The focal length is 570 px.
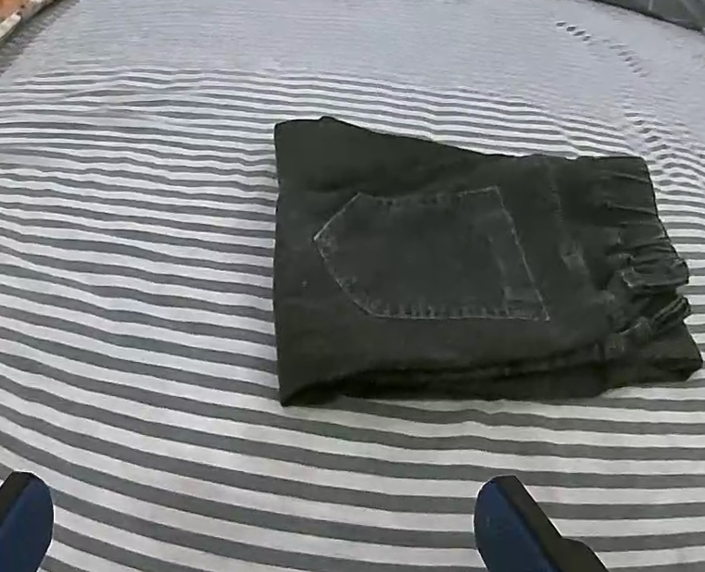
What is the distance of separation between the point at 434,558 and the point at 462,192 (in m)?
0.249

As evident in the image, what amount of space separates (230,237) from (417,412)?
179 millimetres

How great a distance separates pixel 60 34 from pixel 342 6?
0.409 meters

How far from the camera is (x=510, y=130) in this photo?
0.537m

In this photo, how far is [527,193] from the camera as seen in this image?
0.400 metres

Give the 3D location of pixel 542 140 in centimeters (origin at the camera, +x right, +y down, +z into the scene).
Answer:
(18.9, -14.3, 52.8)

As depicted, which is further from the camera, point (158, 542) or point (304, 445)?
point (304, 445)

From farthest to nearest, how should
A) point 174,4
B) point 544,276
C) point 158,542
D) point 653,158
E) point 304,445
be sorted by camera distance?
point 174,4 → point 653,158 → point 544,276 → point 304,445 → point 158,542

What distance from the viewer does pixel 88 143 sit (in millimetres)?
467

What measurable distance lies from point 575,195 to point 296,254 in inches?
8.39

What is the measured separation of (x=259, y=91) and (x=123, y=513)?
43.2 centimetres

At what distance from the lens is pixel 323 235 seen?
0.352 metres

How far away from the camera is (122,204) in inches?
16.06

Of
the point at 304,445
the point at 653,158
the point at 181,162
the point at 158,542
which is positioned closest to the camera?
the point at 158,542

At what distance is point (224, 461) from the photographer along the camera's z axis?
0.903ft

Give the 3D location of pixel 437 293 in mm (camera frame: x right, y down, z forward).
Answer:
(51, 4, 338)

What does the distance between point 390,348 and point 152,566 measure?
0.544 ft

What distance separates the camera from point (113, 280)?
352 mm

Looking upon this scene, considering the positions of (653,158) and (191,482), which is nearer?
(191,482)

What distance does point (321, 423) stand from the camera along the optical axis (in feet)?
0.969

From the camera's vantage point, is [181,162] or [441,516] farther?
[181,162]

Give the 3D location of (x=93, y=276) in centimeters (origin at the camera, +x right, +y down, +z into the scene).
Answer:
(-17.2, -0.8, 35.3)

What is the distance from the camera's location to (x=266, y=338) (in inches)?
13.06
